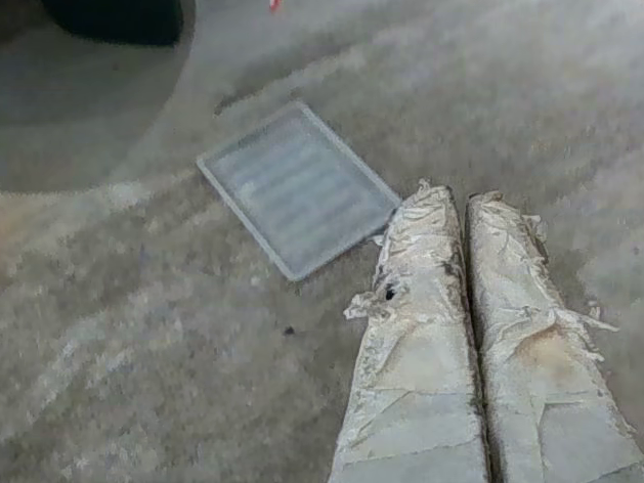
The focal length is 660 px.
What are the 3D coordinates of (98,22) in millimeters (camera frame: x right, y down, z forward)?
(-370, -368, 1166)

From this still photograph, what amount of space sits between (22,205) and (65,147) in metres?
0.114

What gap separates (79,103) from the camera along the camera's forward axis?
1.122 meters

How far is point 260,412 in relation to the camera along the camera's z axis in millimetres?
762

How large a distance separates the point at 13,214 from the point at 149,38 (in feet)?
1.229

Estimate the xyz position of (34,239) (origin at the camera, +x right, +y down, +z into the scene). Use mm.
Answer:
(-394, -1, 966)

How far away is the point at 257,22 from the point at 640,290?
0.783 m

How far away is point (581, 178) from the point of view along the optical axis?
877mm

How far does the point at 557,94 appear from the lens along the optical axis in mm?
975

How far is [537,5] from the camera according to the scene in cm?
110.0

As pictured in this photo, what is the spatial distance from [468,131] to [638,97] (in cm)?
26.6

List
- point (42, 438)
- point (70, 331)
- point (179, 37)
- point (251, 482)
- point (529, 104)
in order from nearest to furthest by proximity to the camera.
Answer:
point (251, 482) → point (42, 438) → point (70, 331) → point (529, 104) → point (179, 37)

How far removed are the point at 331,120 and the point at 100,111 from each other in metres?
0.376

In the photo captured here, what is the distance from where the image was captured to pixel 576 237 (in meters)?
0.824

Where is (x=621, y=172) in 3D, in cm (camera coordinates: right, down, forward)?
(41.6, -9.6, 87.4)

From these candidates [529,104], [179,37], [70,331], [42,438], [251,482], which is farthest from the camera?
[179,37]

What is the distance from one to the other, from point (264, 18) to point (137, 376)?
0.672 m

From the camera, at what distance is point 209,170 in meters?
0.990

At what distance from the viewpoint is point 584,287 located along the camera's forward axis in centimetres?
78.2

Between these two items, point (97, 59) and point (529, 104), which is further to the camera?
point (97, 59)

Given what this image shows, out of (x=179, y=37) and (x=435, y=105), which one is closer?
(x=435, y=105)

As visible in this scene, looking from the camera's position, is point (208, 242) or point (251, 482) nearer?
point (251, 482)

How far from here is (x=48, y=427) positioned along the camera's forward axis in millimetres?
799
